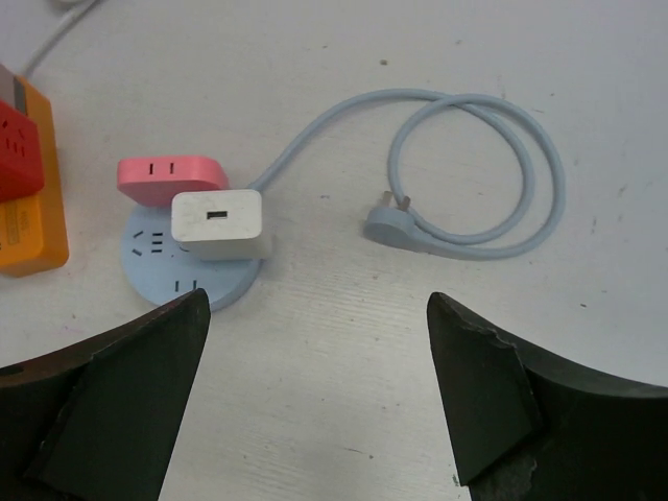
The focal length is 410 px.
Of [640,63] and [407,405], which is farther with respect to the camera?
[640,63]

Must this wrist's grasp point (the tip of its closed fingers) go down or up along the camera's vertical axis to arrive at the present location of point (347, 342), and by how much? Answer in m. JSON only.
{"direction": "down", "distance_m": 0.049}

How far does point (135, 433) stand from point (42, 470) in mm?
30

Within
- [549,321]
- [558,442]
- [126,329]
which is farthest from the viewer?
[549,321]

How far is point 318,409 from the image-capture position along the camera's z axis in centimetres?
30.0

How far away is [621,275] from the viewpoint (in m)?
0.327

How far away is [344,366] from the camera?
307 millimetres

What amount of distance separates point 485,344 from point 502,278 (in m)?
0.249

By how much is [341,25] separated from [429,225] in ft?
0.686

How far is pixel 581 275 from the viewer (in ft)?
1.070

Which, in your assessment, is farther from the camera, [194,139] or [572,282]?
[194,139]

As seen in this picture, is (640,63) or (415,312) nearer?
(415,312)

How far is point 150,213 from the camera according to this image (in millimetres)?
303

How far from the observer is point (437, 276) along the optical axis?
12.77 inches

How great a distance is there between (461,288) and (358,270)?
0.083 metres

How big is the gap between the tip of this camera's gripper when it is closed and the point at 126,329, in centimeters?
6.5

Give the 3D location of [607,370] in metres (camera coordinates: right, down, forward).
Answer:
(0.209, 0.087, 0.309)

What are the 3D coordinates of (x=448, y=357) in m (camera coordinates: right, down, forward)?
(0.035, 0.031, 0.125)

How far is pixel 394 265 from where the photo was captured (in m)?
0.326

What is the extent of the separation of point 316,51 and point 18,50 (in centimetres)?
27.1

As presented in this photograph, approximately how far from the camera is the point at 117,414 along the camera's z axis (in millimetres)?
90

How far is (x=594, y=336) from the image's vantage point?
1.033 feet

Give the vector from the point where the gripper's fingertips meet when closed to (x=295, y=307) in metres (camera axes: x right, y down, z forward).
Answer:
(-0.023, 0.023, 0.168)

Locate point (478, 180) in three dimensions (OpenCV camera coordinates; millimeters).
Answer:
(122, -65, 344)

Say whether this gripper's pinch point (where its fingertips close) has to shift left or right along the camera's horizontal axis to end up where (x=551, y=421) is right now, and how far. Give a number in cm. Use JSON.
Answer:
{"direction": "right", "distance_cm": 4.2}

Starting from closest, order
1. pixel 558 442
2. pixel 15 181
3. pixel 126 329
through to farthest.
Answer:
1. pixel 558 442
2. pixel 126 329
3. pixel 15 181

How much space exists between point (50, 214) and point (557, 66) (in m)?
0.452
